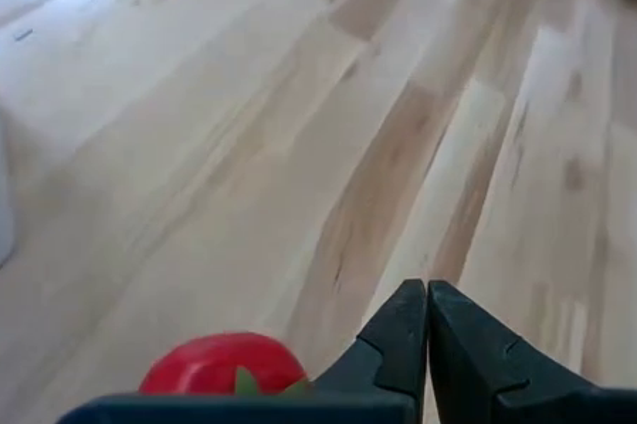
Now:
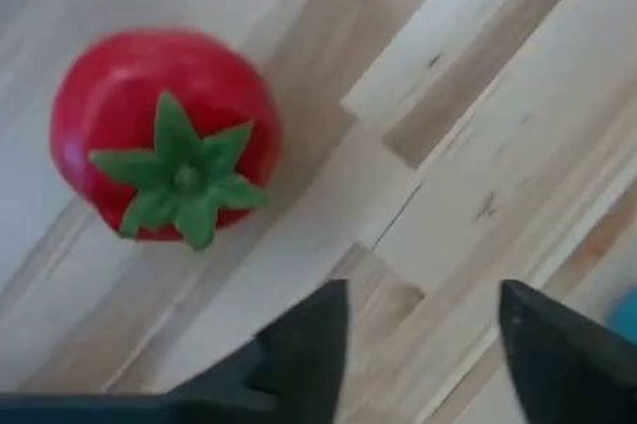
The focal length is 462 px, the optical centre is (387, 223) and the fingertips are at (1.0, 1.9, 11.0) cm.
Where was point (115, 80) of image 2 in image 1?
[196, 369]
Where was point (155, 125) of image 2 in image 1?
[235, 385]
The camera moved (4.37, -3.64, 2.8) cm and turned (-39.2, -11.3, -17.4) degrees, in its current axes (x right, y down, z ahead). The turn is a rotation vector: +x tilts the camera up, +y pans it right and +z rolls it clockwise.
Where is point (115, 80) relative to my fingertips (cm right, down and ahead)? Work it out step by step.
In image 1: (196, 369)
Lens distortion: small
Corrected for the turn = (196, 369) rotated by (39.2, 11.3, 17.4) degrees = (305, -8)
Shift in x = 305 - 115 = 190 px
Pixels from centre = 305 - 387 = -82 px
Depth = (focal length · move right - pixels from centre · move ahead) / shift = (462 · 4.37 - (-82) · 2.8) / 190 = (2018.94 - (-229.6)) / 190 = 2248.54 / 190 = 11.8 cm
Right of the camera = (x - centre x) · depth / focal length = (115 - 387) · 11.8 / 462 = -6.9 cm
Down from the camera = (y - centre y) · depth / focal length = (80 - 223) · 11.8 / 462 = -3.7 cm
From the fingertips = (right, down, depth) - fingertips = (-6.9, -3.7, 11.8) - (1.0, 1.9, 11.0) = (-7.9, -5.6, 0.8) cm
Between the fingers? no
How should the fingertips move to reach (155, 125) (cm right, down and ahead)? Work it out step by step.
In image 1: (235, 385)
Lens distortion: small
Corrected for the turn = (235, 385) rotated by (39.2, 11.3, 17.4) degrees = (339, 20)
Shift in x = 339 - 155 = 184 px
Pixels from centre = 339 - 387 = -48 px
Depth = (focal length · move right - pixels from centre · move ahead) / shift = (462 · 4.37 - (-48) · 2.8) / 184 = (2018.94 - (-134.4)) / 184 = 2153.34 / 184 = 11.7 cm
Right of the camera = (x - centre x) · depth / focal length = (155 - 387) · 11.7 / 462 = -5.9 cm
Down from the camera = (y - centre y) · depth / focal length = (125 - 223) · 11.7 / 462 = -2.5 cm
From the fingertips = (right, down, depth) - fingertips = (-5.9, -2.5, 11.7) - (1.0, 1.9, 11.0) = (-6.9, -4.4, 0.7) cm
Between the fingers? no
